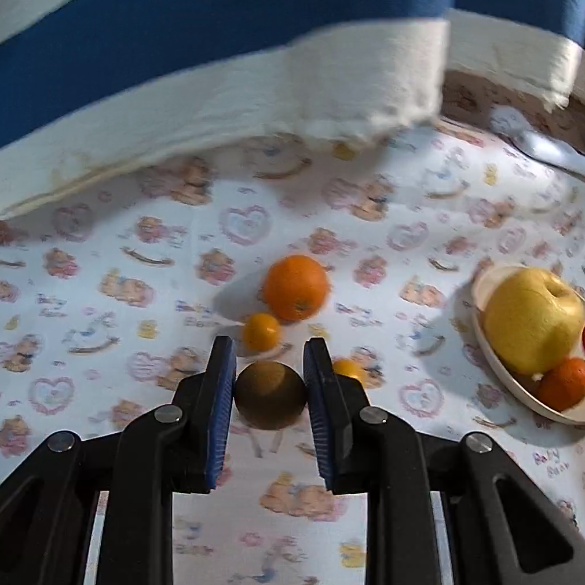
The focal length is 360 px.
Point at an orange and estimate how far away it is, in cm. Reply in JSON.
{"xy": [297, 288], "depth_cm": 25.5}
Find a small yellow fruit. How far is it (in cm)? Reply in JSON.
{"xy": [262, 329], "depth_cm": 24.3}
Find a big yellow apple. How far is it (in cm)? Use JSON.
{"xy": [532, 317], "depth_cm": 19.6}
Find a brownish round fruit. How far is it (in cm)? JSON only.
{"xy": [268, 390], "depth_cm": 10.5}
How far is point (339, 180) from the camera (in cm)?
24.7
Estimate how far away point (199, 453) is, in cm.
7.0
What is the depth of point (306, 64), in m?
0.140
